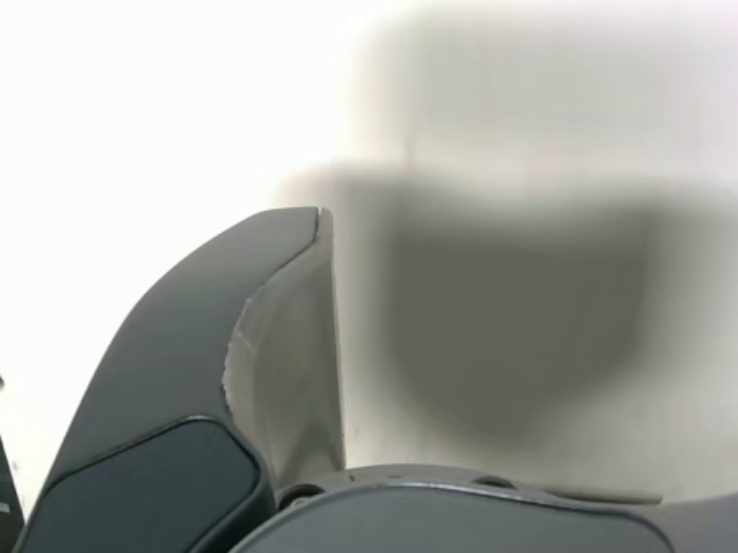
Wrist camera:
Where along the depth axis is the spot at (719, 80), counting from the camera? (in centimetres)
18.5 centimetres
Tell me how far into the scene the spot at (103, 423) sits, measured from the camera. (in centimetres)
7.4 centimetres
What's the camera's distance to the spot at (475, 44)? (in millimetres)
182 millimetres
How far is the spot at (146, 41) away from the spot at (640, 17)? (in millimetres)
140 millimetres
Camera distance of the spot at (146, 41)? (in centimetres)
18.4 centimetres
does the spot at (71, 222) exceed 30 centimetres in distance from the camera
no
